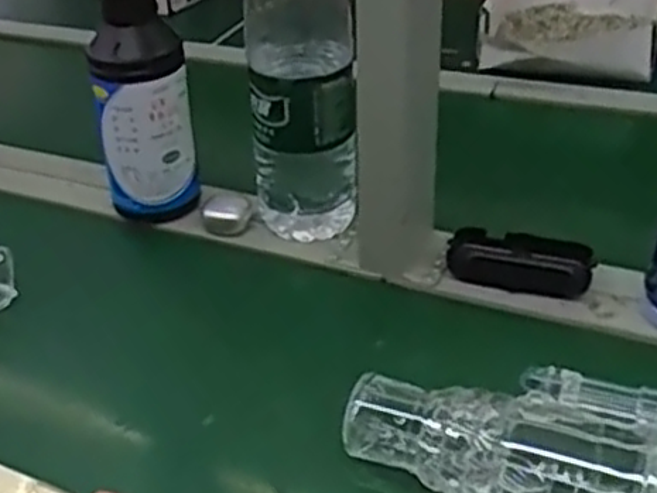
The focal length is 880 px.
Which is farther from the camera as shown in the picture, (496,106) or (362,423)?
(496,106)

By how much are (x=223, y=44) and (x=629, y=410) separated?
0.862 m

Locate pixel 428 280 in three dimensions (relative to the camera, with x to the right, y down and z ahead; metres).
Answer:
(0.082, 0.028, 0.754)

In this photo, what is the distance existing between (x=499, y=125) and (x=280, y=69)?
39.0 cm

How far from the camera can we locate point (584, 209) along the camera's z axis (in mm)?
1060

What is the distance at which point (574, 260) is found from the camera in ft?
2.415

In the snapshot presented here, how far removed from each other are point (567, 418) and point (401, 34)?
279 mm

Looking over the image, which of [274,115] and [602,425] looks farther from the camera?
[274,115]

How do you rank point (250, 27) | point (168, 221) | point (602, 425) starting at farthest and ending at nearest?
point (168, 221)
point (250, 27)
point (602, 425)

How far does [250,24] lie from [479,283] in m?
0.284

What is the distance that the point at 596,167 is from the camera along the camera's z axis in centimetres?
104.8

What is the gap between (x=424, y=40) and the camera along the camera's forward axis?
2.173ft

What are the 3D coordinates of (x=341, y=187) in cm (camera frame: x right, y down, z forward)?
(1.0, -5.4, 80.4)

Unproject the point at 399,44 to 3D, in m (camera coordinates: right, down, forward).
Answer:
(0.049, -0.145, 0.636)

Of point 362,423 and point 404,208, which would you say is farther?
point 404,208

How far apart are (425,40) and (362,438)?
29.5 cm

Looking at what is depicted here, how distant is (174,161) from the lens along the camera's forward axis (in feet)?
2.652

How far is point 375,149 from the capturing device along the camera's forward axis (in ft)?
2.253

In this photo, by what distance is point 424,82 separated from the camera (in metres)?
0.683

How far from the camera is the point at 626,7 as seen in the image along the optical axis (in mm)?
1173

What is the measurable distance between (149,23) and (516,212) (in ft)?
1.682

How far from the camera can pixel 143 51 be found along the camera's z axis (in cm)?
74.9

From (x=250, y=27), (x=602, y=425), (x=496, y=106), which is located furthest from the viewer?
(x=496, y=106)
